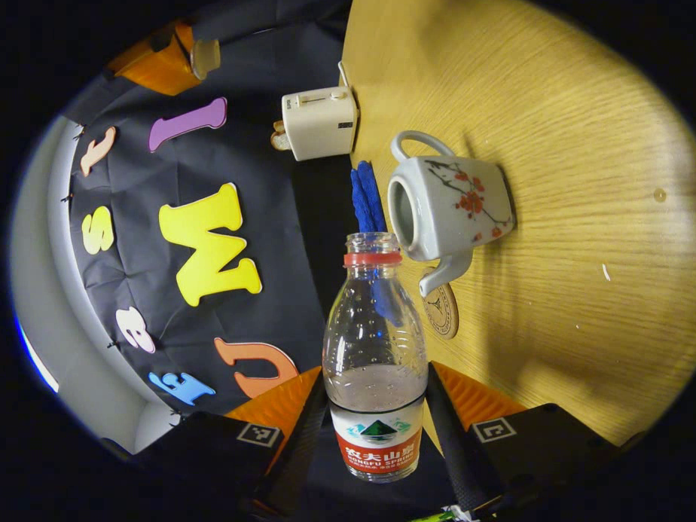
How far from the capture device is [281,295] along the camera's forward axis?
569 millimetres

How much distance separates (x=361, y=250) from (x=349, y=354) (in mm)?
51

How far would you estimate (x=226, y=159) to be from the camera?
519mm

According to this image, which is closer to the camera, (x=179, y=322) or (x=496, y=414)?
(x=496, y=414)

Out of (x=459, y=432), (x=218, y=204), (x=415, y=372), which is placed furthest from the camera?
(x=218, y=204)

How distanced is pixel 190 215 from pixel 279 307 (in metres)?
0.37

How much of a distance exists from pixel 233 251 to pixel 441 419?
1.928ft

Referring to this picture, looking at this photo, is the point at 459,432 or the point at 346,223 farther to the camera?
the point at 346,223

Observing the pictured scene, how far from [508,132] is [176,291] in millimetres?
765

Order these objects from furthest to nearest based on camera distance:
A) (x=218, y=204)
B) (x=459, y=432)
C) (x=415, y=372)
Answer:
(x=218, y=204), (x=415, y=372), (x=459, y=432)

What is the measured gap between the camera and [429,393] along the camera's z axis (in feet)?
0.32

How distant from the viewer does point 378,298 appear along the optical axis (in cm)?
10.1

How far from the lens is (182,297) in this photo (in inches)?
22.18

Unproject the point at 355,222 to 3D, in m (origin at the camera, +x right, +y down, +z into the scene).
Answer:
(0.018, -0.104, 0.568)

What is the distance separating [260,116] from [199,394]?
100.7 cm

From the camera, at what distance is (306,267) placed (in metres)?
0.56

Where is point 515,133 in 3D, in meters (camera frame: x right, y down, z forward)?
(0.077, -0.071, 0.079)

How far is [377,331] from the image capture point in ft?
0.32

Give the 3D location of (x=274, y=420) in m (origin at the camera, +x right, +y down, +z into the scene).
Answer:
(-0.033, 0.072, 0.074)

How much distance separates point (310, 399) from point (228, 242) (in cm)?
55.2

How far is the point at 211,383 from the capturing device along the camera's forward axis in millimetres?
601

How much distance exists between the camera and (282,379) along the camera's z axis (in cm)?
58.8

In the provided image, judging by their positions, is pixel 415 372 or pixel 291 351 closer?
pixel 415 372
